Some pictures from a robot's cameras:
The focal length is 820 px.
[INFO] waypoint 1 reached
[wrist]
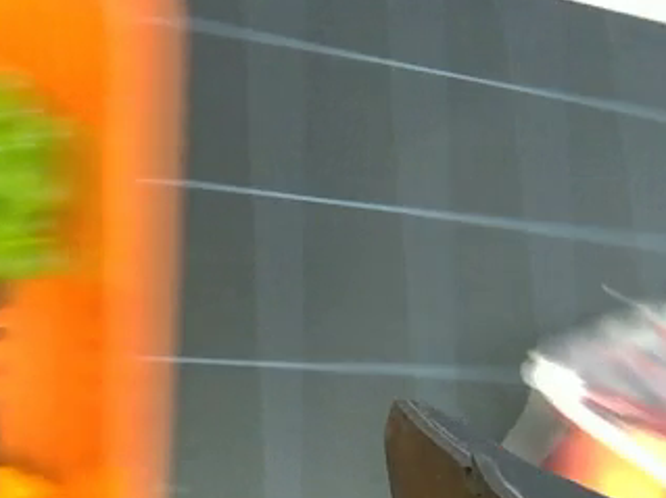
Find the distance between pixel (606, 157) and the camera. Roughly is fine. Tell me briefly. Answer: That's 667 millimetres.
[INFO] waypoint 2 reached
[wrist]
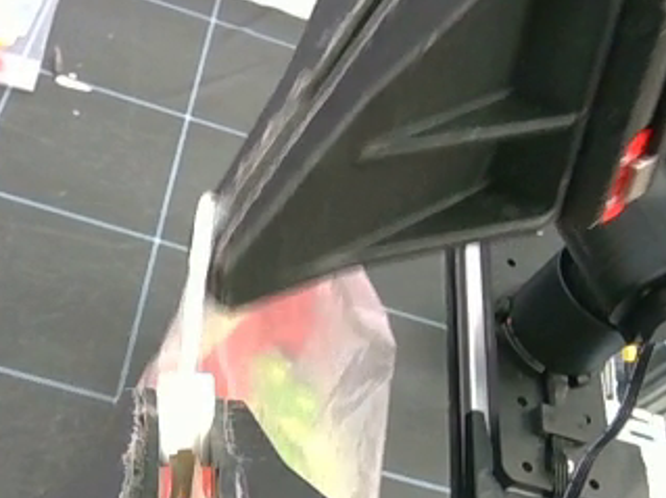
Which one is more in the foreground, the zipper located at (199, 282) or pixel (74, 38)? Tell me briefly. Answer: The zipper located at (199, 282) is in front.
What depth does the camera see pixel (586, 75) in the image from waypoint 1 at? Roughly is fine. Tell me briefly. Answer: Depth: 680 millimetres.
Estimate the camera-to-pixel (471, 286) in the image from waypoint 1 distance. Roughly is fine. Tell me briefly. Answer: Around 576 millimetres.
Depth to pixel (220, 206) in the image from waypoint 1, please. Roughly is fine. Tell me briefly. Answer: 503 millimetres or so.
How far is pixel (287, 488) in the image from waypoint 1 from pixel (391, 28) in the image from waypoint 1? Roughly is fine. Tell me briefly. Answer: It's about 329 millimetres.
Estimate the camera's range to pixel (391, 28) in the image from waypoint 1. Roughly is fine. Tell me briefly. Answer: Depth: 603 millimetres.
